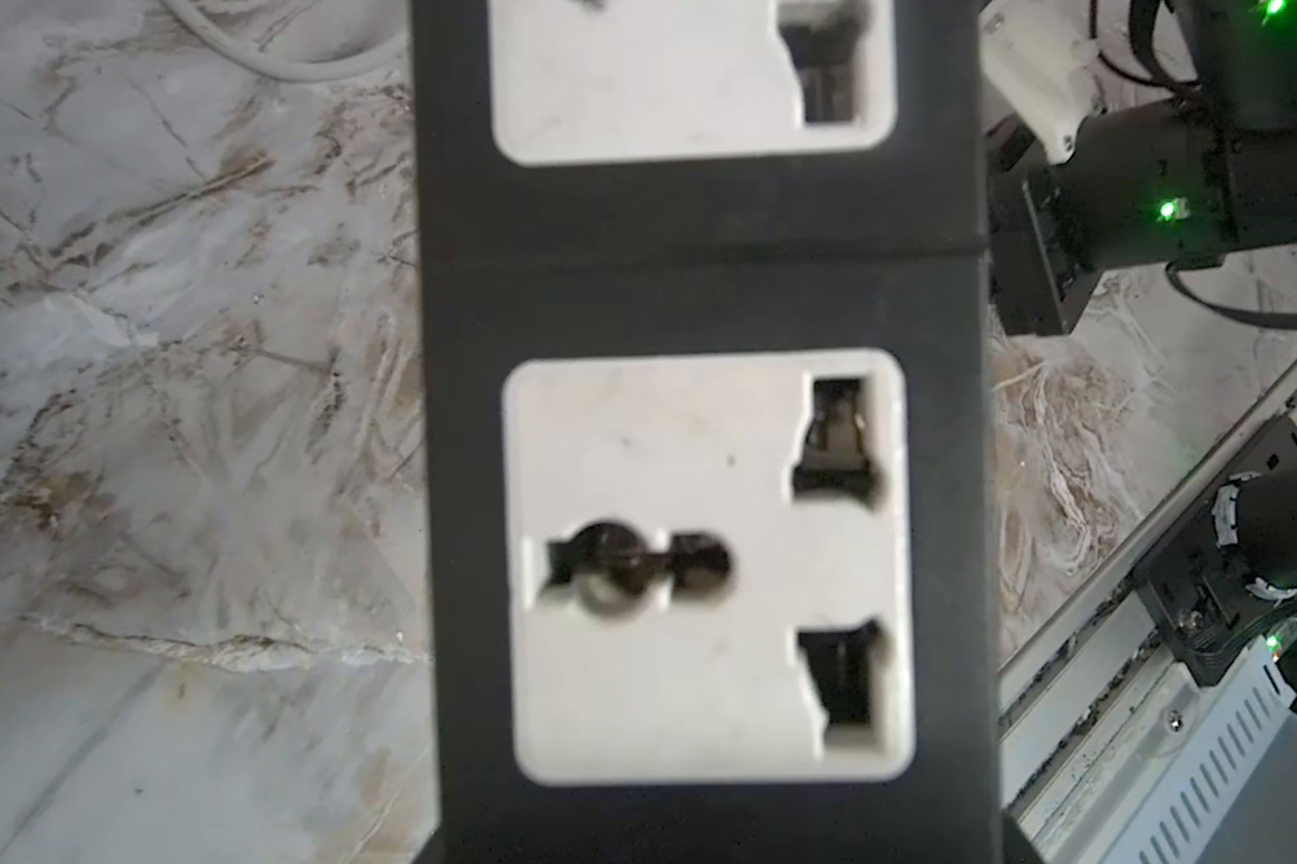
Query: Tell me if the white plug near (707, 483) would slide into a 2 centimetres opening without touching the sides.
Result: nope
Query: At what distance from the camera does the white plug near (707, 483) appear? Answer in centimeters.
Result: ~6.6 centimetres
